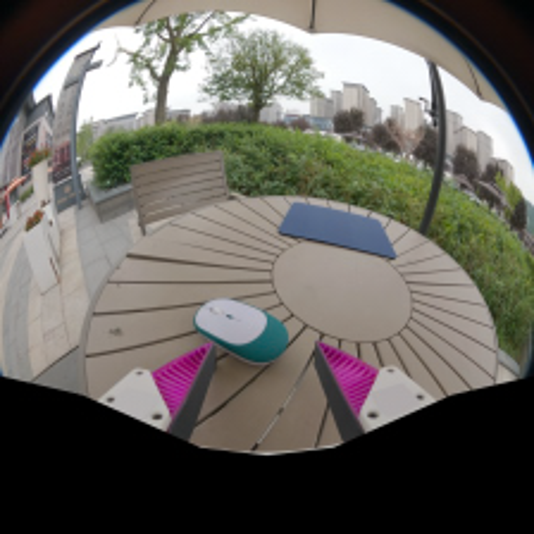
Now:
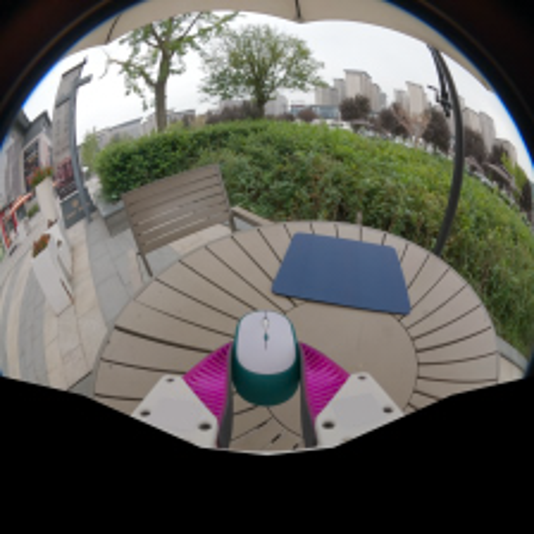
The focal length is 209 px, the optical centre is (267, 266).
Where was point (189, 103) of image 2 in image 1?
[186, 103]
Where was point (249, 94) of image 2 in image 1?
[246, 98]
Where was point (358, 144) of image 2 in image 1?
[349, 152]
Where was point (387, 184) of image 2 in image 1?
[373, 187]
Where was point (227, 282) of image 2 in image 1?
[238, 226]
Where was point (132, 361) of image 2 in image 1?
[143, 278]
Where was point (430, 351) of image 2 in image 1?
[419, 286]
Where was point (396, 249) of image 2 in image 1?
[380, 221]
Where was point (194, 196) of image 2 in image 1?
[197, 177]
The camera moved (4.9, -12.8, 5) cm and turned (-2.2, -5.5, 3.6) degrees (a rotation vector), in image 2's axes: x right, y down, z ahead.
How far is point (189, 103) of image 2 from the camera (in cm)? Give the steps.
Same point in image 1: (186, 103)
Lens distortion: too large to triangulate
Estimated depth ≈ 352.6 cm
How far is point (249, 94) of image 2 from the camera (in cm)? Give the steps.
Same point in image 1: (246, 98)
Lens distortion: too large to triangulate
Estimated depth ≈ 404.9 cm
